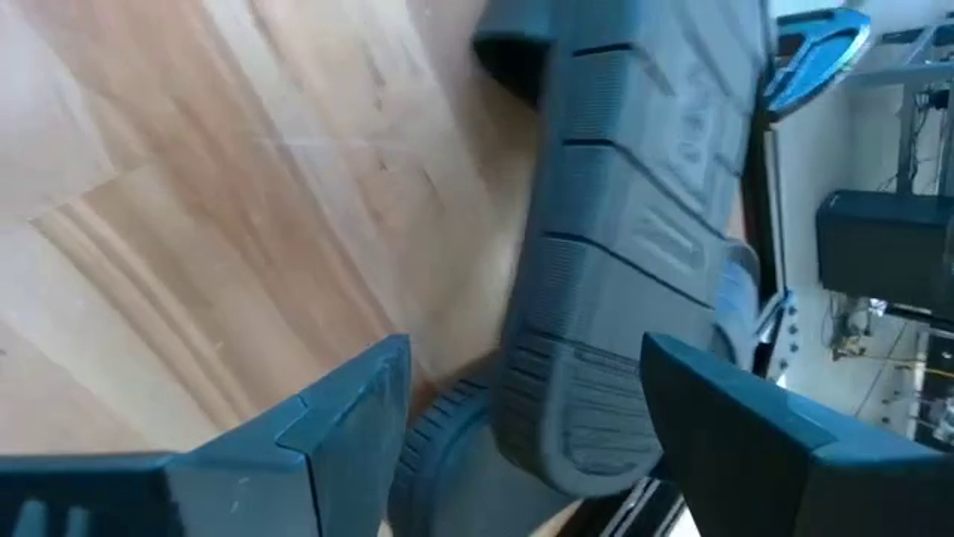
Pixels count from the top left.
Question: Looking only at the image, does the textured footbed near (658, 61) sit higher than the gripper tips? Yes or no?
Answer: Yes

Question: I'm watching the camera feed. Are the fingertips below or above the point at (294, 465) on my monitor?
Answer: Above

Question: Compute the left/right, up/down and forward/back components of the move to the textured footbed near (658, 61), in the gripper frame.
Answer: 38 mm right, 63 mm up, 51 mm forward

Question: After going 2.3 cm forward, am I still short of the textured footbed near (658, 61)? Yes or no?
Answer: Yes

